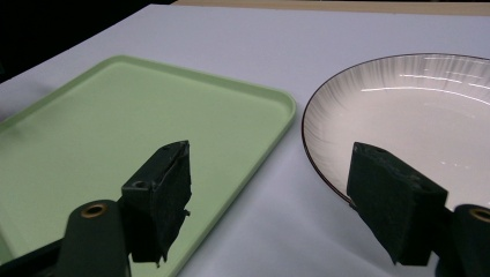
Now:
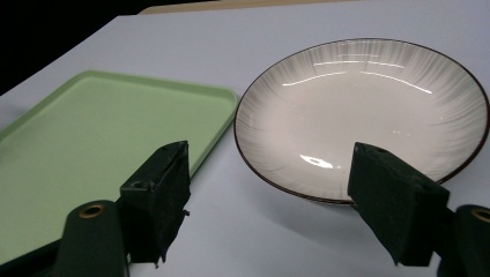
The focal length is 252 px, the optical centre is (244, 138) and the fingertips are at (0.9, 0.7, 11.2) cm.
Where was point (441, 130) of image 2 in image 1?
out of view
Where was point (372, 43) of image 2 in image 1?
[458, 60]
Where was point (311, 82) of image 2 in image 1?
[379, 95]
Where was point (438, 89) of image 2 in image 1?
out of view
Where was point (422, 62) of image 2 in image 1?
out of view
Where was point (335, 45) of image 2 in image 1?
[412, 58]
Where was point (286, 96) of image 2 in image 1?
[350, 107]
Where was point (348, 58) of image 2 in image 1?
[425, 73]
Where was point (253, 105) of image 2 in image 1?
[317, 112]
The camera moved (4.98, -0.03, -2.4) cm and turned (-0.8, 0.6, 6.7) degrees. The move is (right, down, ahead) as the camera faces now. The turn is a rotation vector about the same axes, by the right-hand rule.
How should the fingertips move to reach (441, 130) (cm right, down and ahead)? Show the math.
Same point in image 1: out of view, so can't triangulate
Depth by eye ≈ 18.4 cm
Right of the camera = (x - centre x) * depth / focal length = (441 - 244) * 18.4 / 252 = 14.4 cm
Down from the camera = (y - centre y) * depth / focal length = (130 - 138) * 18.4 / 252 = -0.6 cm
Offset = (right, down, depth) - fingertips = (14.4, -0.6, 18.4) - (0.9, 0.7, 11.2) = (13.5, -1.3, 7.2) cm
If I closed now, would that point be between the fingertips? no
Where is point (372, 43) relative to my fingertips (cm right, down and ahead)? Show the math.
Same point in image 1: (458, 60)
Lens distortion: small
Without the rotation = (458, 60) rotated by (0.8, -0.6, -6.7) degrees = (444, 33)
Shift in x = 444 - 372 = 72 px
Pixels from centre = 444 - 244 = 200 px
Depth = (focal length * move right - pixels from centre * move ahead) / shift = (252 * 4.98 - 200 * (-2.4)) / 72 = (1254.96 - (-480)) / 72 = 1734.96 / 72 = 24.1 cm
Right of the camera = (x - centre x) * depth / focal length = (372 - 244) * 24.1 / 252 = 12.2 cm
Down from the camera = (y - centre y) * depth / focal length = (43 - 138) * 24.1 / 252 = -9.1 cm
Offset = (right, down, depth) - fingertips = (12.2, -9.1, 24.1) - (0.9, 0.7, 11.2) = (11.3, -9.8, 12.9) cm
If I closed now, would that point be between the fingertips? no
